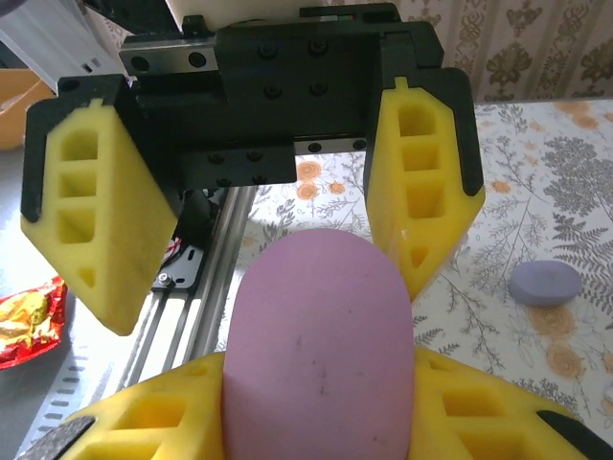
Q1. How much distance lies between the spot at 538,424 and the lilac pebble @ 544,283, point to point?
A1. 33.9 centimeters

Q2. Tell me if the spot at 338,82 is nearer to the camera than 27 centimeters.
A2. yes

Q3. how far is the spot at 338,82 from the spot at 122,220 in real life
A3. 8.3 centimeters

